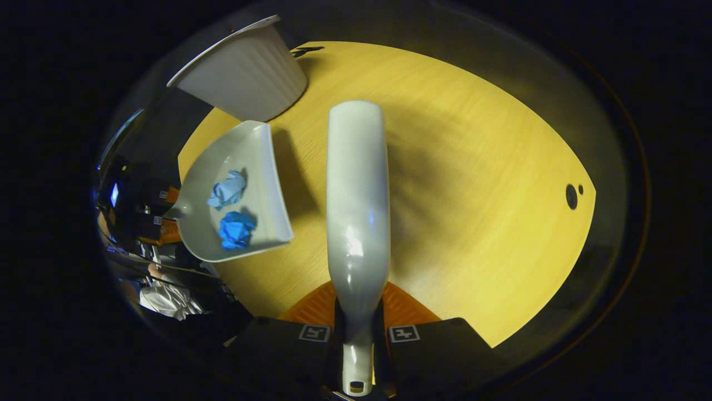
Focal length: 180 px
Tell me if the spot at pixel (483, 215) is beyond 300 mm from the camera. no
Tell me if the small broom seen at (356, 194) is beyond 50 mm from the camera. yes
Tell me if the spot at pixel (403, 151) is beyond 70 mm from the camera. yes
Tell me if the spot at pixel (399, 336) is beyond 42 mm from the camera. yes
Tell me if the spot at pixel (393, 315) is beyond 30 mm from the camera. yes
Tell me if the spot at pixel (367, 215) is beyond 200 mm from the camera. no
